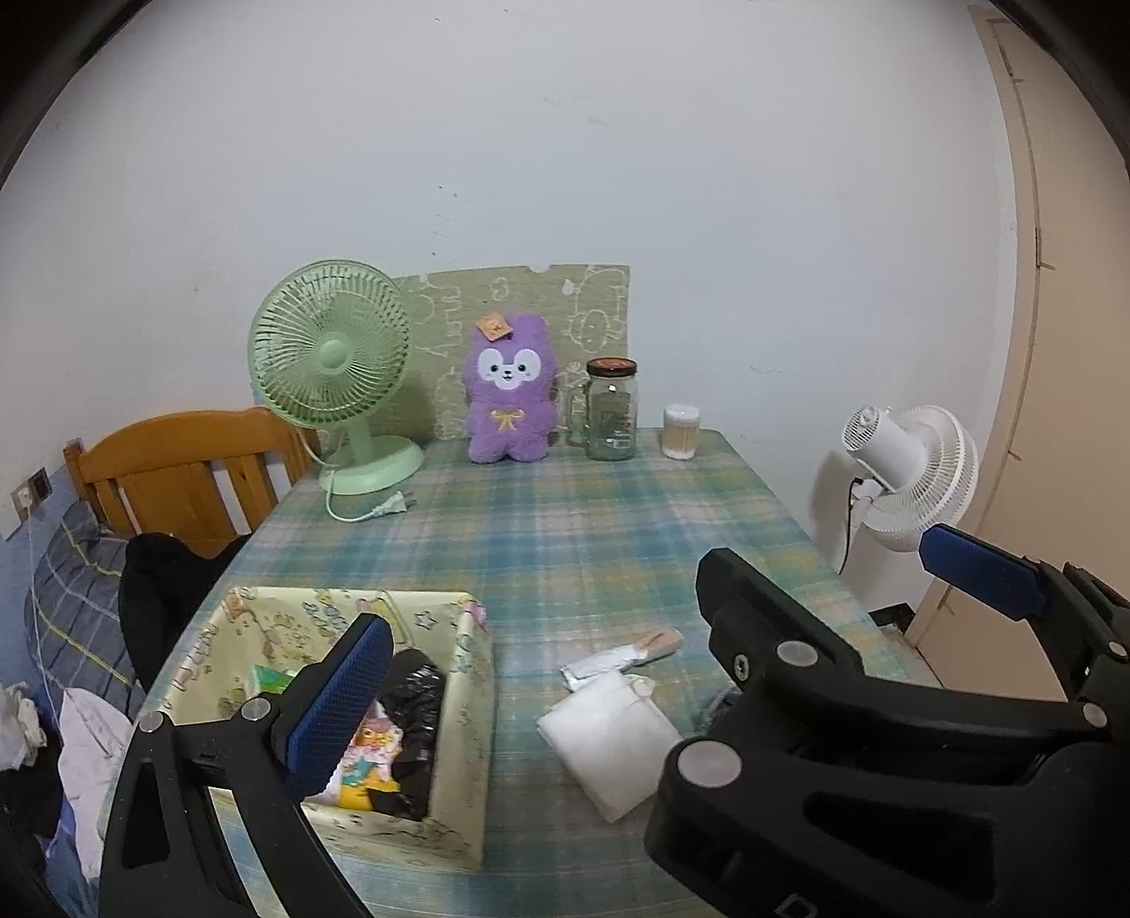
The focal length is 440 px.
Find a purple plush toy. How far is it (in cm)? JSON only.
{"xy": [508, 374], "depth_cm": 60.0}
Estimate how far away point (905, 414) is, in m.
0.670
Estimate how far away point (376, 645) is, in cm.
10.0
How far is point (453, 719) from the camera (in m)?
0.184
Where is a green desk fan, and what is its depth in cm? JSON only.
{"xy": [331, 339], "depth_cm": 42.6}
